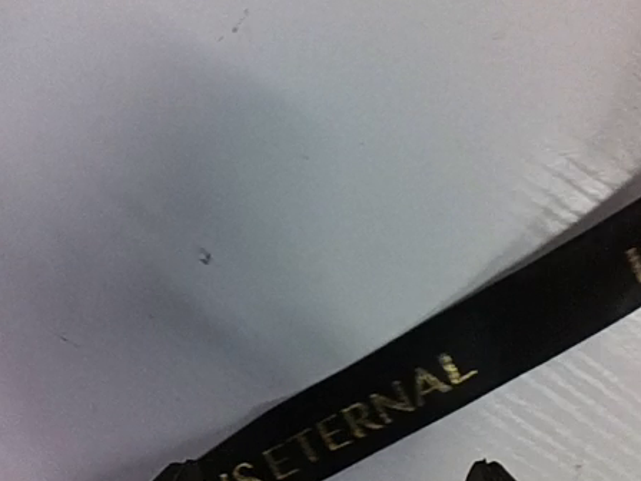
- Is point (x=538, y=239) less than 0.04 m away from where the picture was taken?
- no
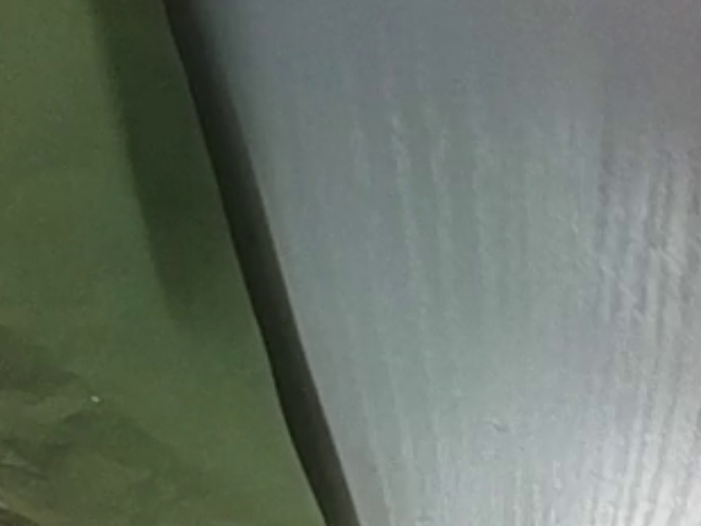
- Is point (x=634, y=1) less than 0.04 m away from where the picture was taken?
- no
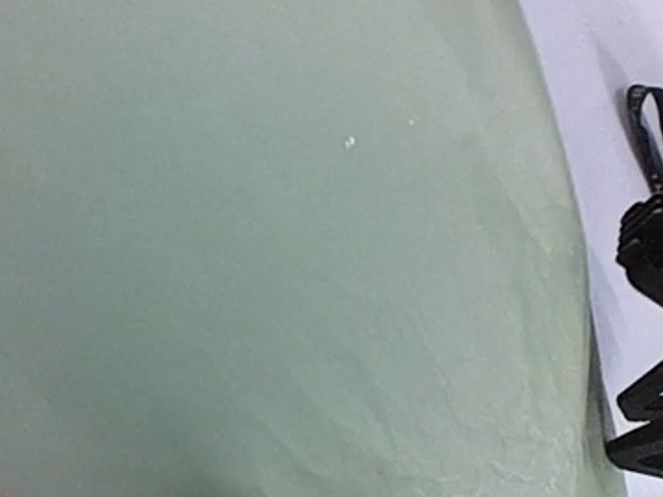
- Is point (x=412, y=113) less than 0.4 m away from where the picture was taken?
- yes
